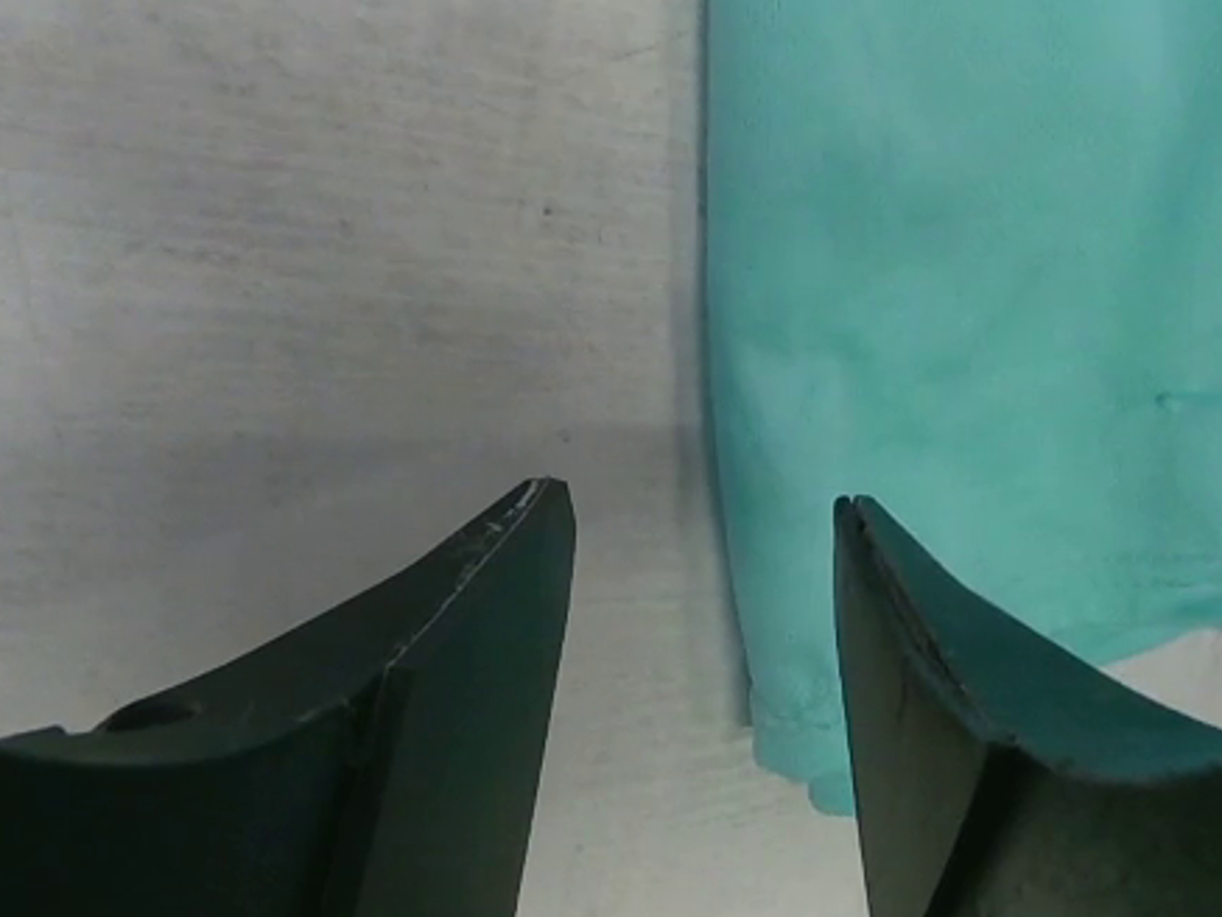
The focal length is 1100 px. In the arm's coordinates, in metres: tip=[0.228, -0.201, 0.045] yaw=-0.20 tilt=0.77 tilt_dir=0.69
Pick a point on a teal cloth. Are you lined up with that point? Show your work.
Teal cloth: pixel (1147, 26)
Spot straight below the gripper: (609, 446)
Offset right in the image ≈ 0.096 m
Offset up in the image ≈ 0.063 m
Image right, in the arm's axes = (cos(yaw), sin(yaw)) = (cos(-0.20), sin(-0.20)) = (0.980, -0.199)
Image up, in the arm's axes = (-sin(yaw), cos(yaw)) = (0.199, 0.980)
Move = offset right × image right + offset up × image up = 0.096 × (0.980, -0.199) + 0.063 × (0.199, 0.980) = (0.107, 0.043) m
New position = tip + move = (0.228, -0.201) + (0.107, 0.043) = (0.335, -0.158) m
Distance to move = √(0.107² + 0.043²) = 0.115 m
Lined up (within 0.02 m)? 0.115 ≥ 0.02, so no
